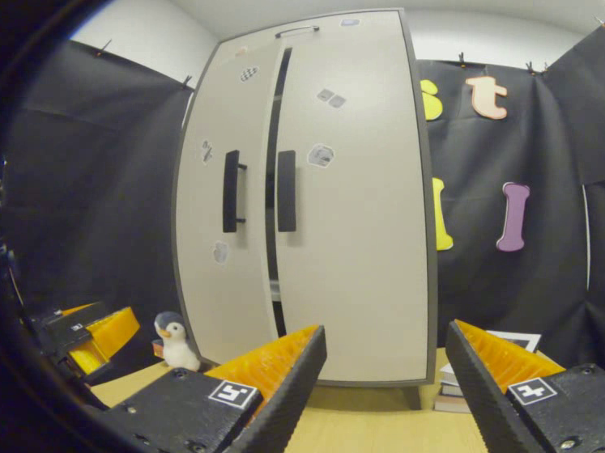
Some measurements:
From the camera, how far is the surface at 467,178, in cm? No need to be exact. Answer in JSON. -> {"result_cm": 79}
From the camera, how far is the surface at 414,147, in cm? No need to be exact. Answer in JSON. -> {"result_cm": 38}
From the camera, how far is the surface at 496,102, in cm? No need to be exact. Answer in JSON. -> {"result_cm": 74}
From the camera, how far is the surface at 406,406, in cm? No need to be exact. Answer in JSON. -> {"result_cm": 42}
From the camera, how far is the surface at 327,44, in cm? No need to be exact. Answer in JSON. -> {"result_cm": 45}
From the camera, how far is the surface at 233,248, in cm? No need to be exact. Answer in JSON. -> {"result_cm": 46}
